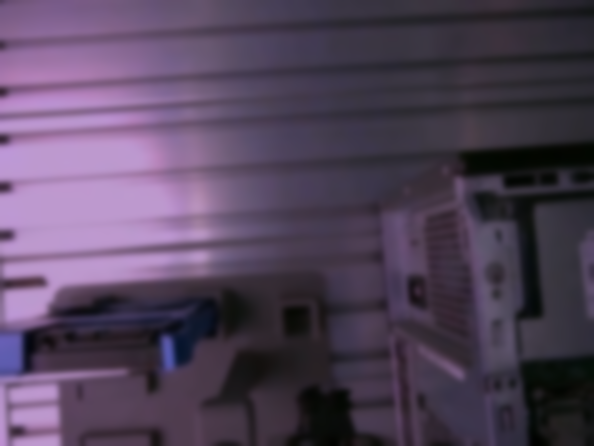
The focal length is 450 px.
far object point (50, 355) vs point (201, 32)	Point (201, 32).
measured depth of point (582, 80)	39.0 cm.
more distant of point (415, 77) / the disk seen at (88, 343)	Point (415, 77).
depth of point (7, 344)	20.3 cm.
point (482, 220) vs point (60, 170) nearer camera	Point (482, 220).
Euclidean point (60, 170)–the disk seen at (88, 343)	21.2 cm.
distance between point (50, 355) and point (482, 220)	21.0 cm.
